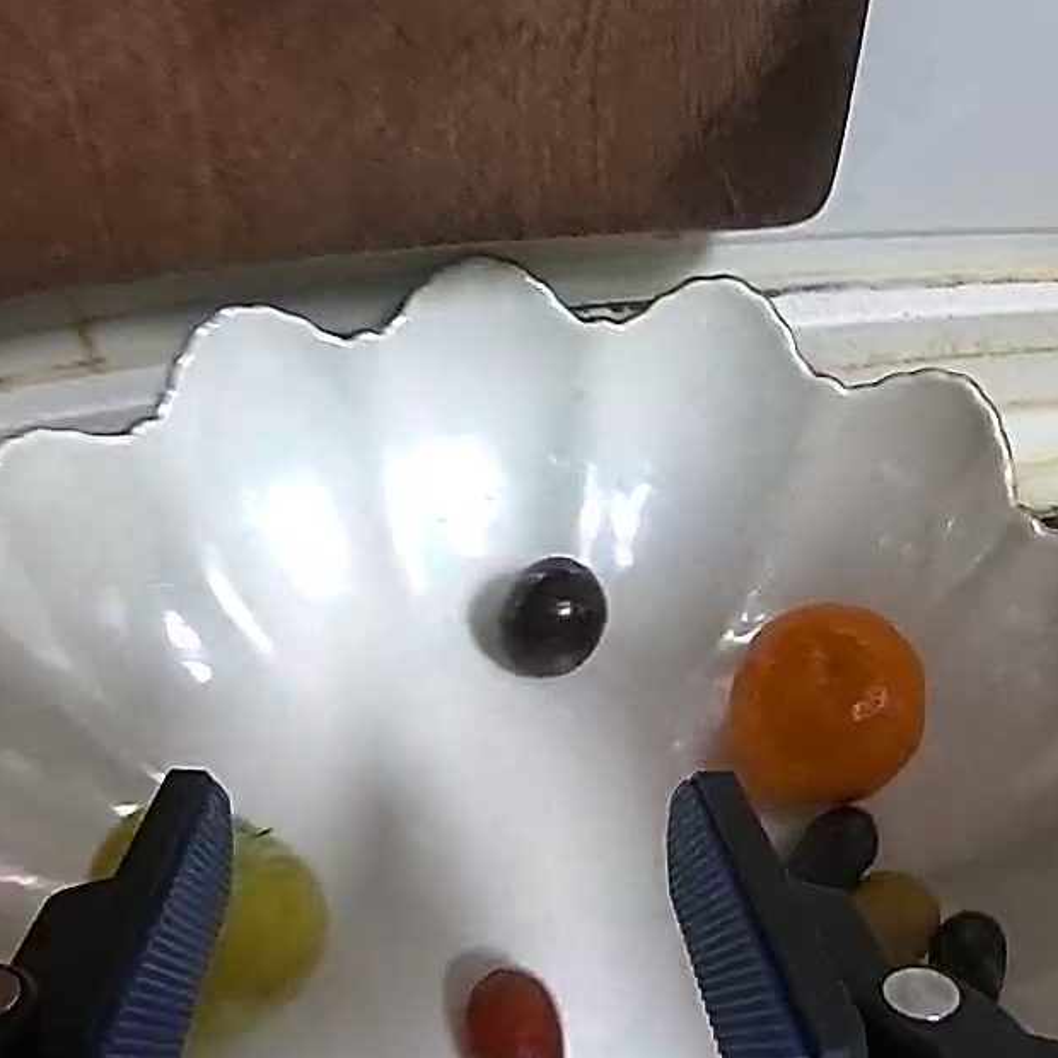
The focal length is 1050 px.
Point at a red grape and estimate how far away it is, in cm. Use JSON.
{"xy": [514, 1041], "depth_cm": 18.6}
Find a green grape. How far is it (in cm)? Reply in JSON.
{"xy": [275, 913], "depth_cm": 18.7}
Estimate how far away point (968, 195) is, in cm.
26.9
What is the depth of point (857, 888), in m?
0.20
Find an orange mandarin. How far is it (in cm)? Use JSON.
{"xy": [830, 703], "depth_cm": 21.0}
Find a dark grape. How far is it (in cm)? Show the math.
Position in the image: (552, 618)
Edge pixels: (550, 557), (550, 676)
Size in pixels = 676 - 557 = 119 px
Real size: about 2.9 cm
Distance = focal length * real size / size in pixels = 1050 * 2.9 / 119 = 25.6 cm
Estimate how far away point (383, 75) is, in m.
0.19
